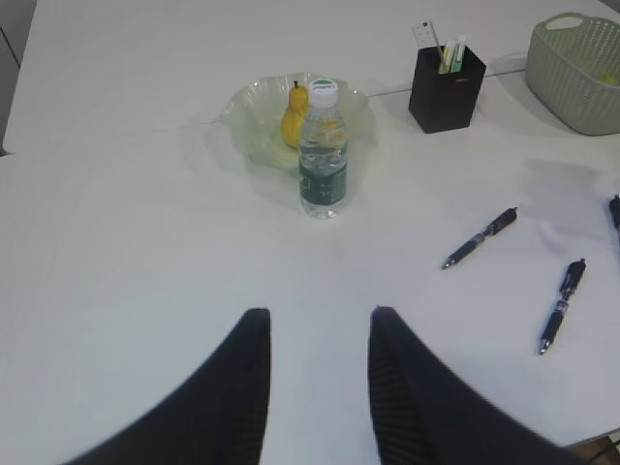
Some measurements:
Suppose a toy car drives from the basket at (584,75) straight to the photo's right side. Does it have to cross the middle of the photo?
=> no
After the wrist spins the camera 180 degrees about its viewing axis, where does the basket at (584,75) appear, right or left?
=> left
